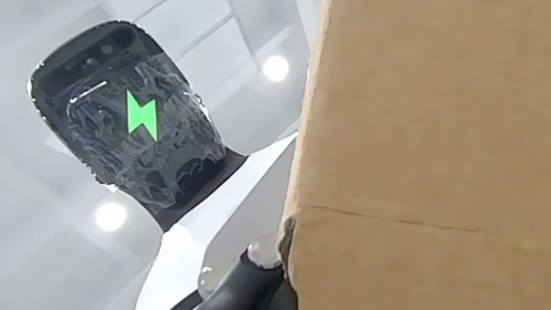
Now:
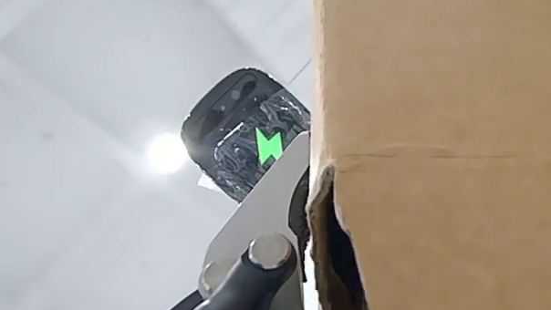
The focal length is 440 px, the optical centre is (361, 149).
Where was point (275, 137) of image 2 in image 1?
[148, 104]
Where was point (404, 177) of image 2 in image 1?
moved
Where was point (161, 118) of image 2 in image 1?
out of view
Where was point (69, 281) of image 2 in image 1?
out of view
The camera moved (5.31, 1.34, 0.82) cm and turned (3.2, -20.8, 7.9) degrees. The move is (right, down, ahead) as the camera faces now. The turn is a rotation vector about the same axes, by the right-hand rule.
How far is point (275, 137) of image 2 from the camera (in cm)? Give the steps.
Match in image 1: (148, 104)
Lens distortion: small
Without the rotation = (148, 104) rotated by (-3.2, 20.8, -7.9) degrees = (320, 148)
Disparity in x = 320 - 275 = 45 px
Pixels from centre = 320 - 361 = -41 px
Depth = (focal length * move right - pixels from centre * move ahead) / disparity = (440 * 5.31 - (-41) * 0.82) / 45 = (2336.4 - (-33.62)) / 45 = 2370.02 / 45 = 52.7 cm
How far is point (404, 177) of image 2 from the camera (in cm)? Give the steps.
Match in image 1: it moved, so can't triangulate
Estimated depth ~ 7.5 cm
